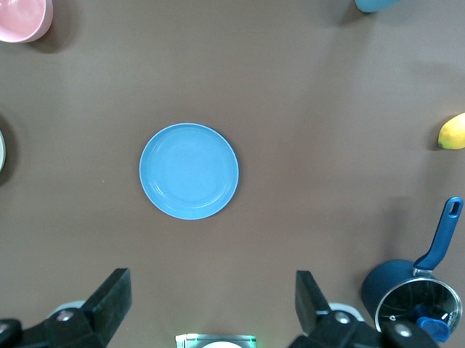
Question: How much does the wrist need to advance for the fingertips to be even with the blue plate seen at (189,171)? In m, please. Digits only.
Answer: 0.429

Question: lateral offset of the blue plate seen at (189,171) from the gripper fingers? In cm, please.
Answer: 7.9 left

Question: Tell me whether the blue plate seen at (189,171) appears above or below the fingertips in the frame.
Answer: above

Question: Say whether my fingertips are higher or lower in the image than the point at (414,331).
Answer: higher

